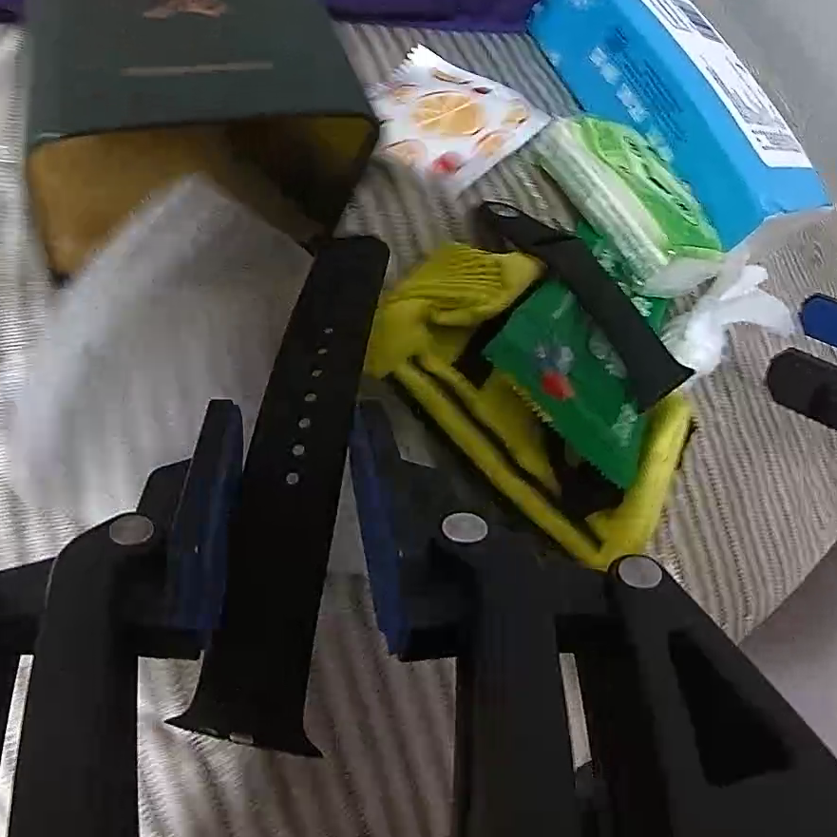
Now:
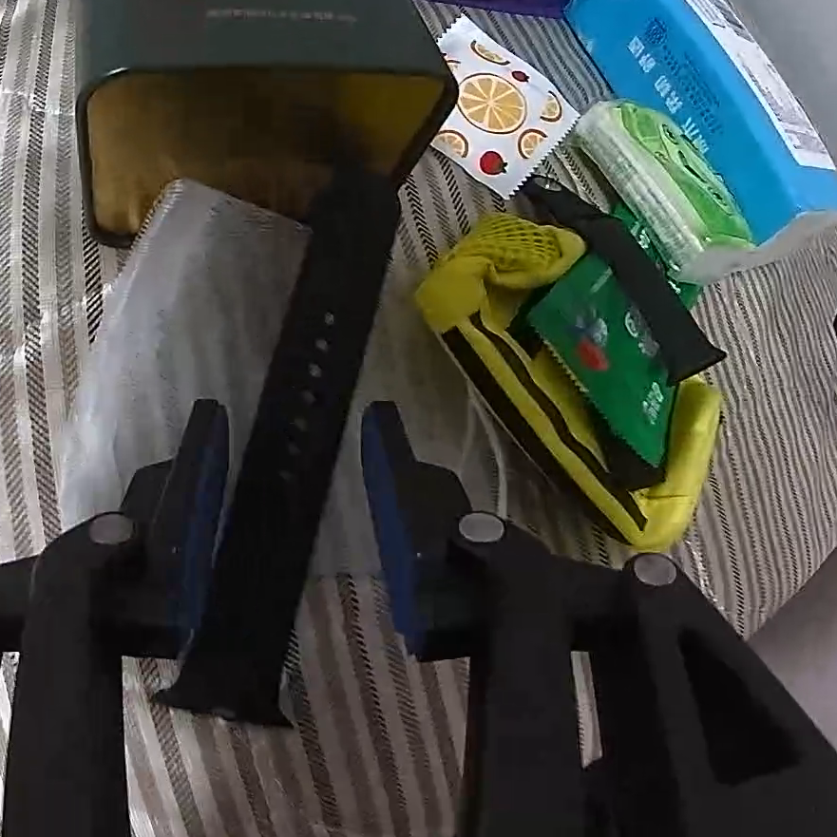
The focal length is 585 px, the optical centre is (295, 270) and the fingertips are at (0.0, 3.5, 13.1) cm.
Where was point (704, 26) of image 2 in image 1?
[666, 31]
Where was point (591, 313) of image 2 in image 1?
[552, 340]
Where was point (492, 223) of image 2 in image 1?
[442, 253]
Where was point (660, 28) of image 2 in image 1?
[621, 37]
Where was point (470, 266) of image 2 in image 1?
[408, 309]
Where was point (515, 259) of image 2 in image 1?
[456, 297]
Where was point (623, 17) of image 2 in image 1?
[585, 28]
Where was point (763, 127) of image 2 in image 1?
[728, 132]
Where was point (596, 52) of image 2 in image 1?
[561, 65]
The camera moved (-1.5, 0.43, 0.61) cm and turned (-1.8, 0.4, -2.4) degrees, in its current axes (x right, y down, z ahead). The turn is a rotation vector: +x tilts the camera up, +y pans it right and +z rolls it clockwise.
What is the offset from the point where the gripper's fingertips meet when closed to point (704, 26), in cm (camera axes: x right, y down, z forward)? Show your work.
Same point in image 1: (666, 31)
Lens distortion: too large to triangulate
Estimated depth ≈ 19.2 cm
Right of the camera ≈ 17.9 cm
Down from the camera ≈ -10.7 cm
Offset = (right, down, depth) - fingertips = (17.9, -10.7, 19.2) - (0.0, 3.5, 13.1) = (17.9, -14.2, 6.1) cm
Between the fingers? no
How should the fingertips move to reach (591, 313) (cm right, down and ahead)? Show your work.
Same point in image 1: (552, 340)
Lens distortion: too large to triangulate
Estimated depth ≈ 14.6 cm
Right of the camera ≈ 8.2 cm
Down from the camera ≈ 1.2 cm
Offset = (right, down, depth) - fingertips = (8.2, 1.2, 14.6) - (0.0, 3.5, 13.1) = (8.2, -2.3, 1.5) cm
Between the fingers? no
